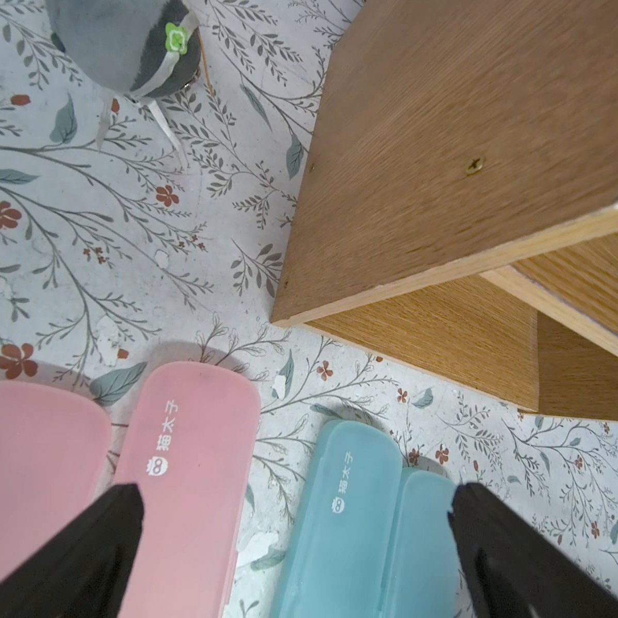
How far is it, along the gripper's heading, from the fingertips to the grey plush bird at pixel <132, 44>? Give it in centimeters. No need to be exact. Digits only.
16
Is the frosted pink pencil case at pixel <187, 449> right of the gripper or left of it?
left
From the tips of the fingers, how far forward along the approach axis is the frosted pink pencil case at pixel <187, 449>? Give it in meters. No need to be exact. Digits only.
0.08
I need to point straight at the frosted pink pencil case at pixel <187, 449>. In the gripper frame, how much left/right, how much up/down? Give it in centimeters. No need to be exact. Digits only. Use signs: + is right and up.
-7, -7
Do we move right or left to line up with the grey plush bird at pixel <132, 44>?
left
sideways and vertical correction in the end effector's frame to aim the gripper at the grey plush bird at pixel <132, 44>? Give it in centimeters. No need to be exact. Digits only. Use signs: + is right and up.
-9, 12
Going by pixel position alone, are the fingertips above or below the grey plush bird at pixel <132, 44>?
below
